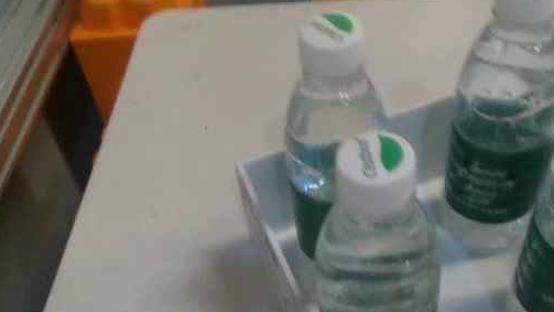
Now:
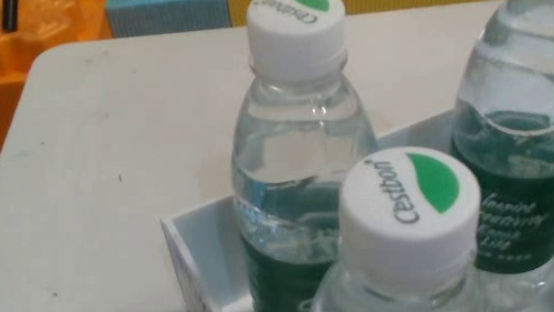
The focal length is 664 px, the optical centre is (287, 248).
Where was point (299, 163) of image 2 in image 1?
[328, 133]
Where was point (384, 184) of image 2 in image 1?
[361, 153]
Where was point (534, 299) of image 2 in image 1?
[514, 245]
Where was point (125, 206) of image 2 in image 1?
[208, 151]
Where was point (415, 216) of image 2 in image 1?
[374, 173]
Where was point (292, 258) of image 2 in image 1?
[322, 198]
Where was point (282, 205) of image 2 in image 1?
[317, 161]
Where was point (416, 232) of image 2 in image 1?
[374, 182]
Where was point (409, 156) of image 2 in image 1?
[379, 137]
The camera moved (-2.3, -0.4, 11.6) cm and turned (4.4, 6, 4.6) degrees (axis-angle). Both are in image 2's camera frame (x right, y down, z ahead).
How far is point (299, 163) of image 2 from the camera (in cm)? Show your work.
Same point in image 1: (328, 133)
Lens distortion: small
Without the rotation = (328, 133) rotated by (-4.4, -6, -4.6) degrees = (251, 185)
Parallax in x = 251 - 299 = -48 px
Pixels from centre = 251 - 287 = -36 px
Depth = (focal length * move right - pixels from centre * move ahead) / parallax = (664 * (-2.3) - (-36) * 11.6) / (-48) = (-1527.2 - (-417.6)) / (-48) = -1109.6 / (-48) = 23.1 cm
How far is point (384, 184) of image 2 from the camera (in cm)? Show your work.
Same point in image 1: (361, 153)
Lens distortion: small
Without the rotation = (361, 153) rotated by (-4.4, -6, -4.6) degrees = (285, 202)
Parallax in x = 285 - 384 = -99 px
Pixels from centre = 285 - 287 = -2 px
Depth = (focal length * move right - pixels from centre * move ahead) / parallax = (664 * (-2.3) - (-2) * 11.6) / (-99) = (-1527.2 - (-23.2)) / (-99) = -1504 / (-99) = 15.2 cm
